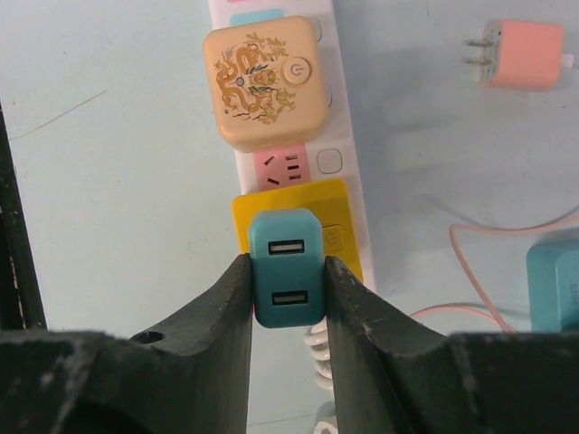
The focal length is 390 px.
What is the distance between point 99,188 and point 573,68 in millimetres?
358

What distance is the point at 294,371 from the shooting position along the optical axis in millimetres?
293

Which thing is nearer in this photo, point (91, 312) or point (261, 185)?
point (261, 185)

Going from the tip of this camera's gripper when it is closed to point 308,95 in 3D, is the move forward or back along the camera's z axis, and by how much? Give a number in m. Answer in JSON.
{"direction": "forward", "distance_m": 0.042}

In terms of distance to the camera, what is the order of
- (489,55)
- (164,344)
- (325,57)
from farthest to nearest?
(489,55) > (325,57) > (164,344)

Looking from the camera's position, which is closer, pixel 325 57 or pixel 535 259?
pixel 325 57

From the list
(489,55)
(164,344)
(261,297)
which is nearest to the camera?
(164,344)

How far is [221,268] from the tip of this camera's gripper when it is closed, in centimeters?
14.7

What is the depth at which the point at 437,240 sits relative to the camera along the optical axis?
29.0cm

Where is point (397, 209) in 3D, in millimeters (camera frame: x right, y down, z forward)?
(80, -6, 287)

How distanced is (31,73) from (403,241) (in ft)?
0.959

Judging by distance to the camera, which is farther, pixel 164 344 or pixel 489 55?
pixel 489 55

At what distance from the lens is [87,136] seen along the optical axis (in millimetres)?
276

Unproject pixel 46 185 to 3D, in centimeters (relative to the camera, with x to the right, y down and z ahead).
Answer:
(-17.4, -2.2, 27.7)

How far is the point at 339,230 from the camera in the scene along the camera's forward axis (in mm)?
195

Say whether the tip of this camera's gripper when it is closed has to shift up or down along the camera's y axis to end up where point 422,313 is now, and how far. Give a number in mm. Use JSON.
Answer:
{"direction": "down", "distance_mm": 55}

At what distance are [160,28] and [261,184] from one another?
13.5 centimetres

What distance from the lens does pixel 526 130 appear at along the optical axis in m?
0.287

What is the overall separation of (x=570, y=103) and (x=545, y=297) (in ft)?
0.477

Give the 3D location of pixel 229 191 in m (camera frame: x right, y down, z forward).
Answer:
(-0.043, -0.019, 0.282)

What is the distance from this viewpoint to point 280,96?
19.1 centimetres

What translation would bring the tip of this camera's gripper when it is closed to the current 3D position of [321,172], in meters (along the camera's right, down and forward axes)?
(0.020, -0.047, 0.104)

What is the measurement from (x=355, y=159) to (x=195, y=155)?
0.370 ft

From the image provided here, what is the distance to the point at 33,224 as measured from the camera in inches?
10.97

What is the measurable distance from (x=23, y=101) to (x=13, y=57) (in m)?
0.031

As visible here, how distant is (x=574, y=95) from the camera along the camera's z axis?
286mm

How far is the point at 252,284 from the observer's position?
0.360ft
